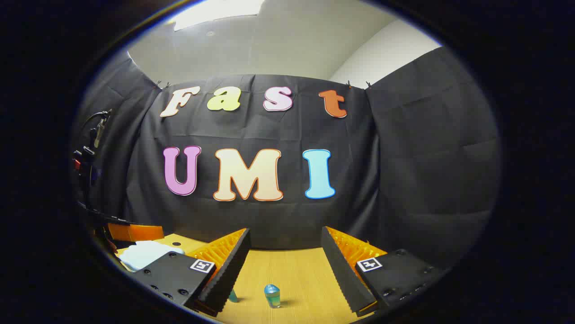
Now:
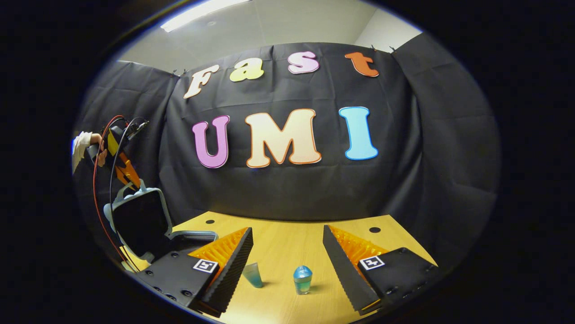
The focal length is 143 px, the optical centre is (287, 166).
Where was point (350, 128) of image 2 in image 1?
[311, 170]
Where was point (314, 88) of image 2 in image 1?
[283, 128]
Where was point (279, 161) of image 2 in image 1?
[244, 197]
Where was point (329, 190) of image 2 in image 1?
[289, 225]
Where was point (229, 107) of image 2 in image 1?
[202, 137]
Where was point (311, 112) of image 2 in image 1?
[278, 153]
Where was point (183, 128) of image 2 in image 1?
[154, 148]
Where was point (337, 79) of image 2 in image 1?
[306, 121]
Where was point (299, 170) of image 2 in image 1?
[262, 206]
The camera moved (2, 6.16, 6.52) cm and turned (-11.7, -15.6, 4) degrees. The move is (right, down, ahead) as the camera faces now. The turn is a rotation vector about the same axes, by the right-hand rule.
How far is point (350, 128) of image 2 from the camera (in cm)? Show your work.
Match in image 1: (311, 170)
Lens distortion: too large to triangulate
Estimated depth ≈ 62.5 cm
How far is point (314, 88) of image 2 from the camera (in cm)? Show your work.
Match in image 1: (283, 128)
Lens distortion: too large to triangulate
Estimated depth ≈ 68.2 cm
